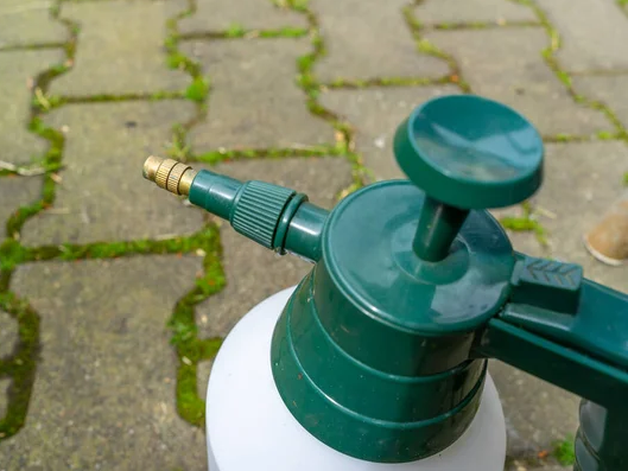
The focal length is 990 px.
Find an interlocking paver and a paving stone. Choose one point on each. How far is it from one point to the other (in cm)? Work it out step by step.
Interlocking paver: at (259, 260), depth ≈ 68.4 cm
Paving stone: at (519, 77), depth ≈ 83.7 cm
Difference in the image plane ≈ 26.3 cm
Depth difference = 83.7 − 68.4 = 15.3 cm
Distance = √(difference in the image plane² + depth difference²) = √(26.3² + 15.3²) = 30.4 cm
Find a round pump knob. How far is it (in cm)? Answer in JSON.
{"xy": [465, 163], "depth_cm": 34.7}
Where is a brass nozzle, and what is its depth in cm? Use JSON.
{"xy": [170, 174], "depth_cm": 43.1}
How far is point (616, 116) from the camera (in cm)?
80.2
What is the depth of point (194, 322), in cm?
64.9
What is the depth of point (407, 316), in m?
0.377
